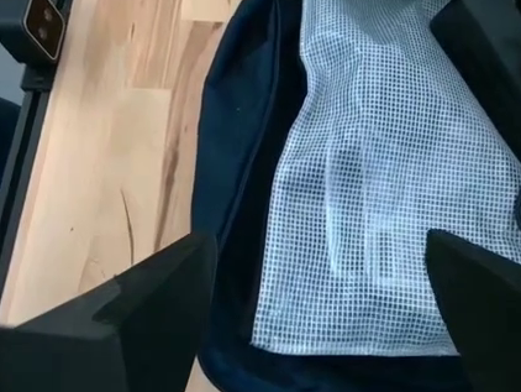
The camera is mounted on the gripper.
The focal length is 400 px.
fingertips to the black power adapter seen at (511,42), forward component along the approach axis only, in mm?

187 mm.

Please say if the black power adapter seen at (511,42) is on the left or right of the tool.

Right.

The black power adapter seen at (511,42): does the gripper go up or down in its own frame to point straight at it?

Up.

